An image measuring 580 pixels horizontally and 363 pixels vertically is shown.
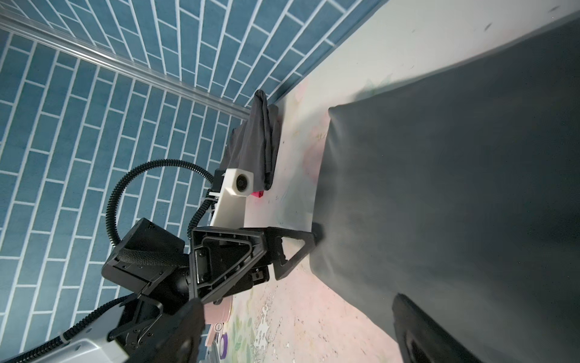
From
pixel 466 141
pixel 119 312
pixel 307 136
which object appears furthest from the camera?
pixel 307 136

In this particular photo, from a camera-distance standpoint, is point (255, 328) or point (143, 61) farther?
point (143, 61)

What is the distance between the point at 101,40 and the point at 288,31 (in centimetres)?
50.4

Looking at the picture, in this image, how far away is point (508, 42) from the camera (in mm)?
145

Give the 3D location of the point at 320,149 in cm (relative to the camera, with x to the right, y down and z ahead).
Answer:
(4.2, -5.9, 33.1)

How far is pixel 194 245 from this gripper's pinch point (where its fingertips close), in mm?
123

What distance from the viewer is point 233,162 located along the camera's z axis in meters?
0.610

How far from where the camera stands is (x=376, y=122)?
0.699 ft

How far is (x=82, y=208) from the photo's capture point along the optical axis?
0.559 meters

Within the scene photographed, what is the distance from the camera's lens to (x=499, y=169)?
0.131 m

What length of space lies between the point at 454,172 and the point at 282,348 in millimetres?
325

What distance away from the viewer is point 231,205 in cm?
24.8

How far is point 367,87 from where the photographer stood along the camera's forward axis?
0.860ft

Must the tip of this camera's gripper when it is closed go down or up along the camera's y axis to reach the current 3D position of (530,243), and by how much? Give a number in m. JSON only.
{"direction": "up", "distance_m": 0.022}

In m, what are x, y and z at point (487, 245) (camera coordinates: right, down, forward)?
(0.123, 0.033, 0.130)

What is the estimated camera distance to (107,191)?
1.916ft

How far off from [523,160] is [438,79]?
89 millimetres

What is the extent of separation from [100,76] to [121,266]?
0.625m

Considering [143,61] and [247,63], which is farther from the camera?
[143,61]

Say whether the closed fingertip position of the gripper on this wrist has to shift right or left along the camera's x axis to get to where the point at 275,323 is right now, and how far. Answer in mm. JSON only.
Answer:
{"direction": "left", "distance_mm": 31}

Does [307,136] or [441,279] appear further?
[307,136]

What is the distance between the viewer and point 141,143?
0.622m

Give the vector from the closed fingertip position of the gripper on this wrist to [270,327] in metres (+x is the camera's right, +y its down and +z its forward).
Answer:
(-0.042, 0.179, 0.268)

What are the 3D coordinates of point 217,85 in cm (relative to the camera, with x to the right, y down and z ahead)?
(-23.6, -29.7, 62.7)

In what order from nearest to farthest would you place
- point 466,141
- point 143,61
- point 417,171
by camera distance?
point 466,141 → point 417,171 → point 143,61

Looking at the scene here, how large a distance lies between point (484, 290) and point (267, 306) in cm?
34.6

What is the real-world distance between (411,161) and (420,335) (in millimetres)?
140
